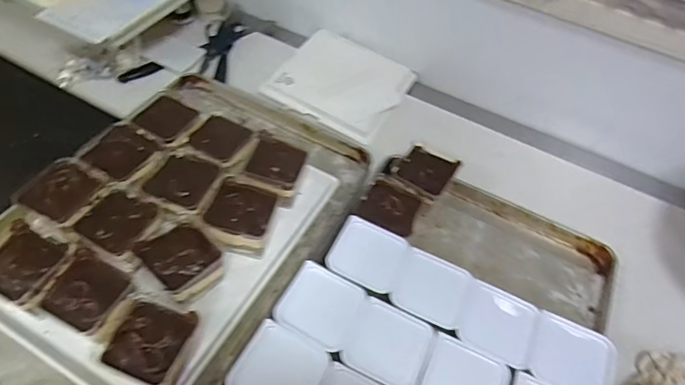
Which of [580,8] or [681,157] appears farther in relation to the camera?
[681,157]

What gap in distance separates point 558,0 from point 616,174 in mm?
413

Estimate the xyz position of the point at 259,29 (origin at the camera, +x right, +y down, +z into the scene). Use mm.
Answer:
(-192, -378, 1086)

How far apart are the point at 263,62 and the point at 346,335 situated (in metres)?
0.635

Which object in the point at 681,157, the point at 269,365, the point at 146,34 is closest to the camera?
the point at 269,365

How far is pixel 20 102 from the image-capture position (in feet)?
2.722

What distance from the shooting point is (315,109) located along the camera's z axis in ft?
2.973

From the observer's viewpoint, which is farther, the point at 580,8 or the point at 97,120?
the point at 97,120

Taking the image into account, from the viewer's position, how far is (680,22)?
700 mm

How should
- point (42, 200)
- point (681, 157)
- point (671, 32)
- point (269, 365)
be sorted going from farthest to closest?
point (681, 157)
point (671, 32)
point (42, 200)
point (269, 365)

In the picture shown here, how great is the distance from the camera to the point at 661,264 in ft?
2.548

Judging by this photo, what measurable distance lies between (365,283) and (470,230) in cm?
25.3

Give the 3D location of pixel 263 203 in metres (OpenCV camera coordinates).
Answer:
(-0.111, 0.015, 0.659)

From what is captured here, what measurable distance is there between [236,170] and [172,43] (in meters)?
0.454

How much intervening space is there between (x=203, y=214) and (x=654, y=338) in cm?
75.1

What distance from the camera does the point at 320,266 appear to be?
2.056 ft

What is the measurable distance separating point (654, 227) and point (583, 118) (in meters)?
0.267

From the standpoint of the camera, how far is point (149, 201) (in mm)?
635

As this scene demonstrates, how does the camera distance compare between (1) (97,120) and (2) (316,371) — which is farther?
(1) (97,120)

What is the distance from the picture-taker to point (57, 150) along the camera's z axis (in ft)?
2.877

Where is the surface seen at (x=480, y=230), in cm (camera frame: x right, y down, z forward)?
(22.9, 6.3, 78.2)

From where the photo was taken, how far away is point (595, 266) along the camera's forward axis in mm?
749

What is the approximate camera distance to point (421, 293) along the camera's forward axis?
24.17 inches
